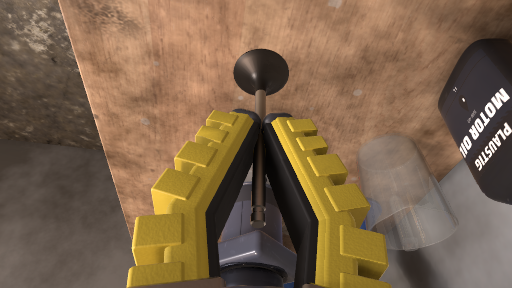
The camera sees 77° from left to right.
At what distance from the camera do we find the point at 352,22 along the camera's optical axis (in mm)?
375

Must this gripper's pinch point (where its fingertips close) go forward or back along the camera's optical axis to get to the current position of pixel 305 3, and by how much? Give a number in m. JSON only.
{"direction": "forward", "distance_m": 0.237}

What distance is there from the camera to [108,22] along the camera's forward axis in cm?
38.3

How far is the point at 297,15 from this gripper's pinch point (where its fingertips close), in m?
0.29

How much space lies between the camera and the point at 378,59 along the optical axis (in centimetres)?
41.1

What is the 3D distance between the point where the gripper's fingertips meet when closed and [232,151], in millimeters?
18

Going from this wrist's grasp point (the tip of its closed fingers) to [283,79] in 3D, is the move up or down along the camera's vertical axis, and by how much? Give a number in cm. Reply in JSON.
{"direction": "up", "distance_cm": 3.7}

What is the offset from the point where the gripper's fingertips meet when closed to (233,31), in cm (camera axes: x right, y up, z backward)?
(-2.9, 14.1, -26.5)

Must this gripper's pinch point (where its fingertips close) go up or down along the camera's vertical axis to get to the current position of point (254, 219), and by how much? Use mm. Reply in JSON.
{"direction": "down", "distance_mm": 20}

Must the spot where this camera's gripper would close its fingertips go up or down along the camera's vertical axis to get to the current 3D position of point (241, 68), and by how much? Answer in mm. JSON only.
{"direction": "up", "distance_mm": 41}

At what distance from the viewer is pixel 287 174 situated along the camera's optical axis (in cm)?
10.4

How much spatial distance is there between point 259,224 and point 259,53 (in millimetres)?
83

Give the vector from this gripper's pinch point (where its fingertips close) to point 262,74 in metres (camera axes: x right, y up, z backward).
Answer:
(0.002, 0.038, -0.031)

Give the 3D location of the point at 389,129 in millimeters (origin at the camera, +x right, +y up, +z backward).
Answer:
(210, 23, -504)

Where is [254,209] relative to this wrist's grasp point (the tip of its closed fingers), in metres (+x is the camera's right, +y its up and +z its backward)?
(-0.002, -0.017, 0.016)

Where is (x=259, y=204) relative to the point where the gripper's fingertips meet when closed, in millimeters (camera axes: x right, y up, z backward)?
(0, -15, 16)

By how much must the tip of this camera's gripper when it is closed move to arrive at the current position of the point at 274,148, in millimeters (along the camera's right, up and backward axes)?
(5, 3, 8)

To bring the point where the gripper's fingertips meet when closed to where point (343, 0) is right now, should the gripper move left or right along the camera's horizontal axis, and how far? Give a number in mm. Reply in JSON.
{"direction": "right", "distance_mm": 96}
